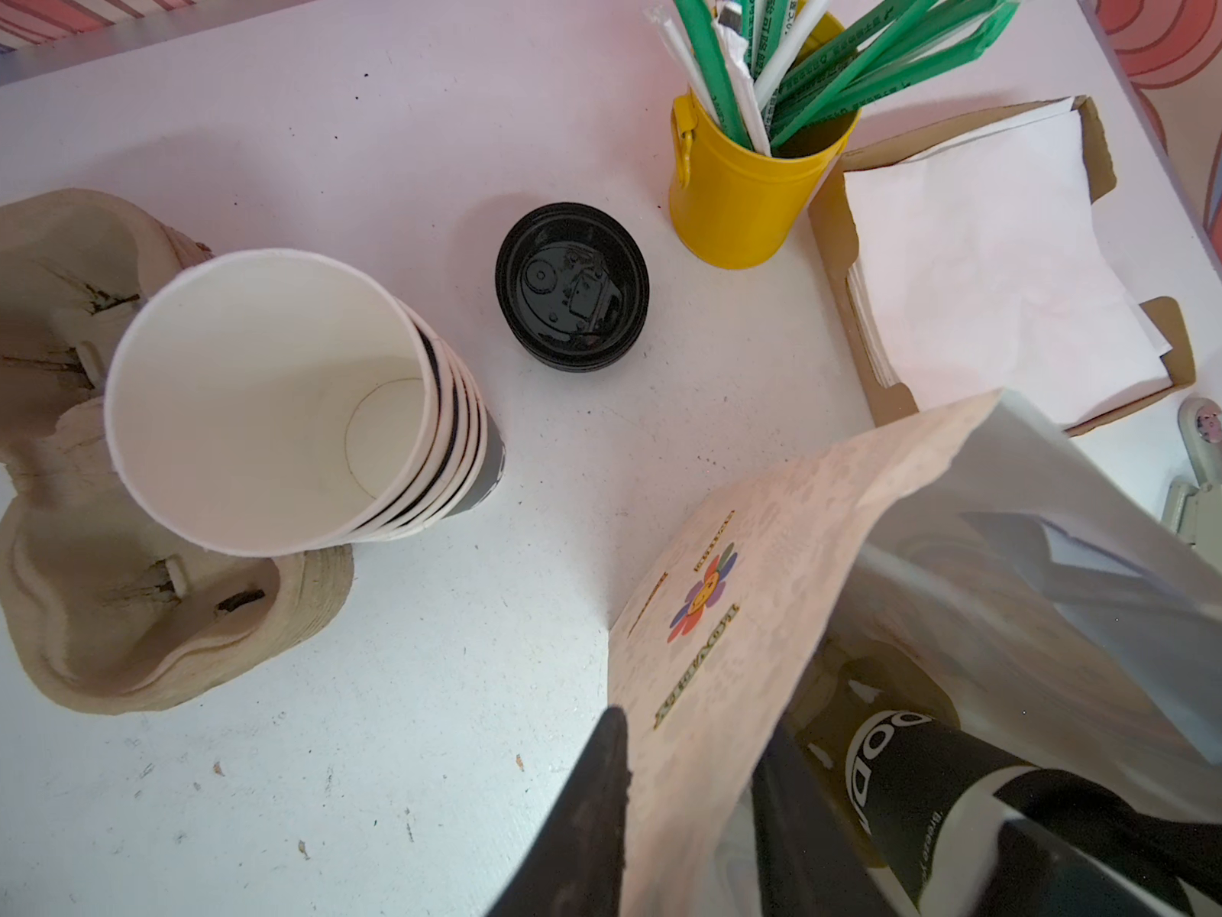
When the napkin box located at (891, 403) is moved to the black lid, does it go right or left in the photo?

left

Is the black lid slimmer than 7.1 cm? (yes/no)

no

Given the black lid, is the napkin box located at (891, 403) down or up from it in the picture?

down

